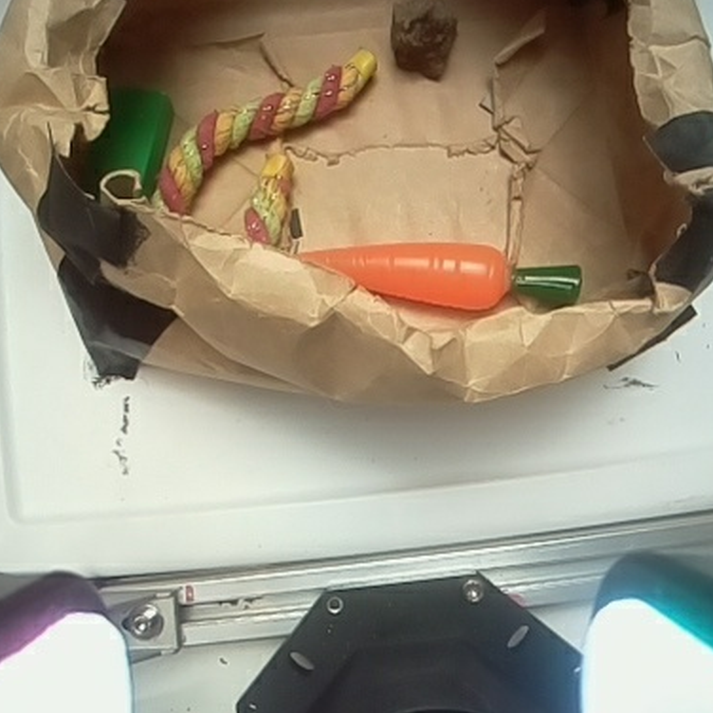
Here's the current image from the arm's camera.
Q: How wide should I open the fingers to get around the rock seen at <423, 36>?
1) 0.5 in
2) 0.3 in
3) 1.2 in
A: 3
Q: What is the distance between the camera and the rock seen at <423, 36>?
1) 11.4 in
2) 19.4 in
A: 1
